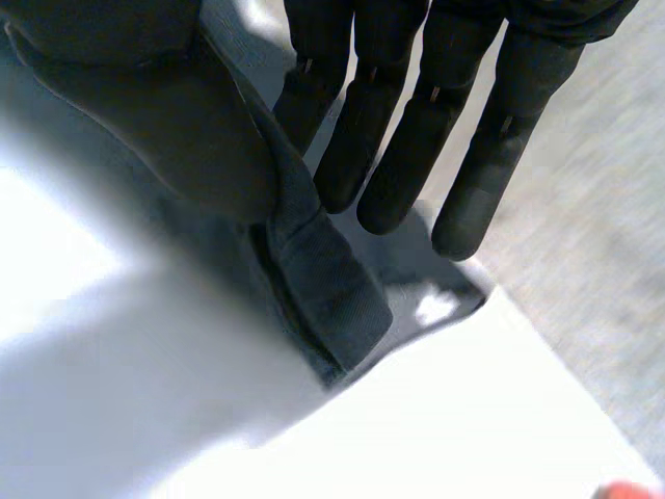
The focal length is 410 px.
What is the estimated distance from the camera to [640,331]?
521 millimetres

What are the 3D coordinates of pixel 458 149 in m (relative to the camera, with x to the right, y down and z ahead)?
(0.192, -0.143, 0.604)

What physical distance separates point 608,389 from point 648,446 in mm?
83

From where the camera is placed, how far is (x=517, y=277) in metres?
0.586

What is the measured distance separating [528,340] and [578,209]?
0.189 m

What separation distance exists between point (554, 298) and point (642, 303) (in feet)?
0.327

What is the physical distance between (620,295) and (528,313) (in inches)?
4.50

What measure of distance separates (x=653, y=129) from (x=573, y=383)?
326 mm

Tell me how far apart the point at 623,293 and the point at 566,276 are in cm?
6.8

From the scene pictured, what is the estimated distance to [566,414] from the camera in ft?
1.416

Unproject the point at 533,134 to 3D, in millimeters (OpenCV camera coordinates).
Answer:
(277, -151, 551)

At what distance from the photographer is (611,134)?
510mm

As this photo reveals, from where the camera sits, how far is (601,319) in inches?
21.36

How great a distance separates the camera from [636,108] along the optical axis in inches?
19.50

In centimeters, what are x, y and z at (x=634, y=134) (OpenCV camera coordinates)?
(37.6, -13.7, 49.9)

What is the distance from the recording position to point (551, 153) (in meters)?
0.544

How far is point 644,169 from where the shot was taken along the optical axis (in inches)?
19.60

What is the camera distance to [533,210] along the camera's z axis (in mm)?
565
